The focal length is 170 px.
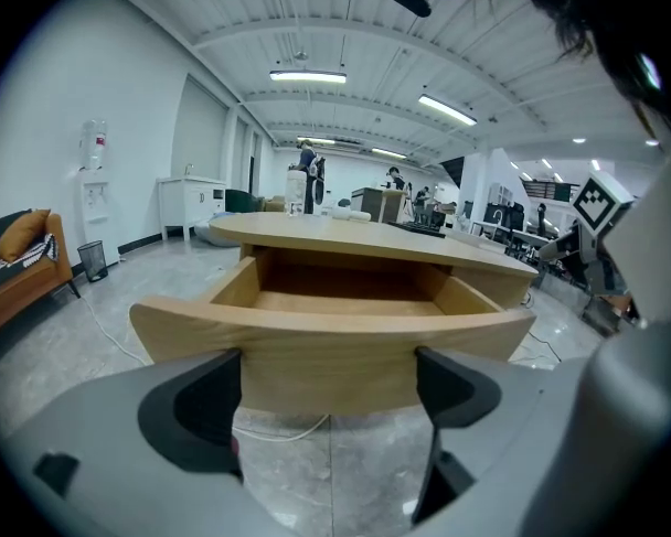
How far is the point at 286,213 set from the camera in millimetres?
533

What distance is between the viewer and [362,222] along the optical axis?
586 mm

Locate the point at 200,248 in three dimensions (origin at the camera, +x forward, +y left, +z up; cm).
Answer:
(144.1, 140.9, 21.1)

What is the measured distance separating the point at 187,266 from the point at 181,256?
31.8cm

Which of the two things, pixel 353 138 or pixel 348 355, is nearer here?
pixel 348 355

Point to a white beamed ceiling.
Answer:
(342, 38)

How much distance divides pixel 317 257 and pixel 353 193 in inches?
88.26

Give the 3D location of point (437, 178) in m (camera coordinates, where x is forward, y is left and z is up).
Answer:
(5.622, -4.105, 3.630)

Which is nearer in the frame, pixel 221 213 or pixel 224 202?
pixel 221 213

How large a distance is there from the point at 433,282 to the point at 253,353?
317mm

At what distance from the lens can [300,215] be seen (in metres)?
0.545

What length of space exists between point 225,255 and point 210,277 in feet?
1.583

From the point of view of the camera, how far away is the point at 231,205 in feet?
8.693

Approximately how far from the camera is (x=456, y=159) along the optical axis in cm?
403.9

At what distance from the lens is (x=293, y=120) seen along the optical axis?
12.256ft

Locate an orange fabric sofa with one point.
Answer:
[12, 280]

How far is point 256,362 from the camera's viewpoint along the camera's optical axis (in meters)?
0.111

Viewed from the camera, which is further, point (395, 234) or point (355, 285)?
point (395, 234)

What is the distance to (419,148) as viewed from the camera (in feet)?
14.270
